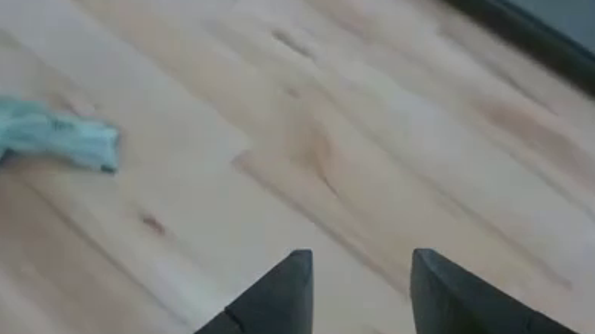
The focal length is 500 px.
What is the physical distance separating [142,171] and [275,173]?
67 millimetres

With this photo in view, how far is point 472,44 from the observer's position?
375 mm

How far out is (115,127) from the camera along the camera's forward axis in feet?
0.85

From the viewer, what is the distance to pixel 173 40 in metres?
0.31

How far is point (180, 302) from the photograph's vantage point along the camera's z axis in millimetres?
213

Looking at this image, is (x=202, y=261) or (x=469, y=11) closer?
(x=202, y=261)

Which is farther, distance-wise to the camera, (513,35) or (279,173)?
(513,35)

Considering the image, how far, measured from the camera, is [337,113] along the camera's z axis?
30.0 centimetres

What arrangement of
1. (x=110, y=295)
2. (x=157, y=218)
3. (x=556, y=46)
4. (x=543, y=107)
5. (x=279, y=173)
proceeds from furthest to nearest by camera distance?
(x=556, y=46), (x=543, y=107), (x=279, y=173), (x=157, y=218), (x=110, y=295)

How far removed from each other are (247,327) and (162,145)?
0.20 meters

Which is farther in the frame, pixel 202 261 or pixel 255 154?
pixel 255 154

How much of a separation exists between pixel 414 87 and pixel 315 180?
0.364 ft

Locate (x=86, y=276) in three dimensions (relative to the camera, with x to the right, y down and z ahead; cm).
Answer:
(-8.9, 4.7, 21.1)

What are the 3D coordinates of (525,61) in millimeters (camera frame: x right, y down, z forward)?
(176, -81, 377)

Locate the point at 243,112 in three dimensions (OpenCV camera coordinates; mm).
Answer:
(-31, -31, 285)

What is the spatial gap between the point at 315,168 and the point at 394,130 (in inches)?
2.48

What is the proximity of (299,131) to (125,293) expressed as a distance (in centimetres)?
12.9

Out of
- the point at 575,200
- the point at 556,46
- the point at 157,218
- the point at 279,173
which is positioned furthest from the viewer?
the point at 556,46

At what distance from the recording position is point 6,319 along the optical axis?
0.20 metres

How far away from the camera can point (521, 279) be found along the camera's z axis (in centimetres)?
25.7

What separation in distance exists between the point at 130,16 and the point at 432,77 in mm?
201

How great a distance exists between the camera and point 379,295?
235 mm

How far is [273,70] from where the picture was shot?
0.31m
